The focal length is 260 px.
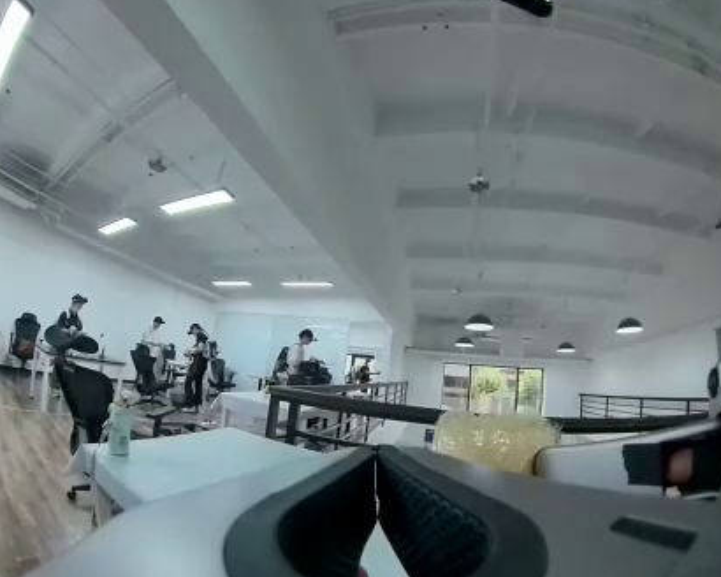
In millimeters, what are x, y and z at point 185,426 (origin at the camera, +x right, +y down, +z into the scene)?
(-2389, 1791, 2928)

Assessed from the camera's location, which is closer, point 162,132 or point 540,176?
point 162,132

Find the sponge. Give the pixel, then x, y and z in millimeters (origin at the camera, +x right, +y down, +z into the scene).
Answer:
(496, 442), at (83, 92, 132)

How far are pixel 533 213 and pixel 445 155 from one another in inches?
65.43

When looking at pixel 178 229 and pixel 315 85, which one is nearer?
pixel 315 85

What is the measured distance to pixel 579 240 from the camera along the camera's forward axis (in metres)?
3.658

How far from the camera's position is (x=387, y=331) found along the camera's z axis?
5607mm

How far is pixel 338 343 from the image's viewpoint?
18.308 ft

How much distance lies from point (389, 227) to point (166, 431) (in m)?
4.149

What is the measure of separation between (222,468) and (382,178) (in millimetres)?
3284

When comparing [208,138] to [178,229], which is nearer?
[208,138]

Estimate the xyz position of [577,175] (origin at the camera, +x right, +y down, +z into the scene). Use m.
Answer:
(2.637, -1.484, 2.624)

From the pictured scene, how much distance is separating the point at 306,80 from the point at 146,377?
4424 millimetres

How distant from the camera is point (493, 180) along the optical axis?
3107mm

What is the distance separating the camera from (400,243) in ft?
15.178

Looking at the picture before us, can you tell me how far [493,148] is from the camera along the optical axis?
8.711 ft

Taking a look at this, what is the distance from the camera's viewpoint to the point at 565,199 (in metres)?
3.123

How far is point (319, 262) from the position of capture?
226.76 inches
